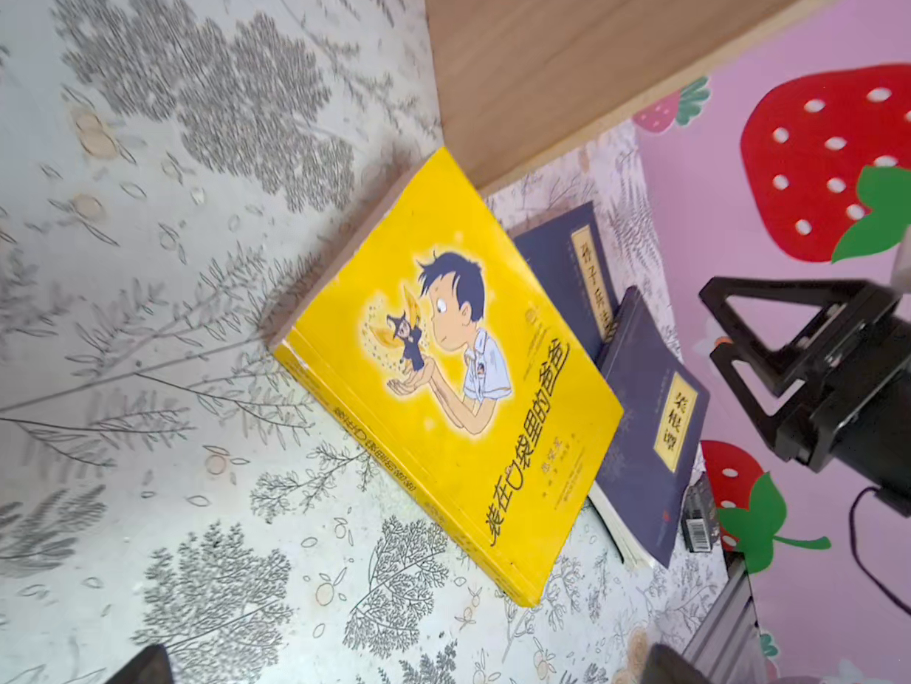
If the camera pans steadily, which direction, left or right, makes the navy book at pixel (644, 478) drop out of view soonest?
left
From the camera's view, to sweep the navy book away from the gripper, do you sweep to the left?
no
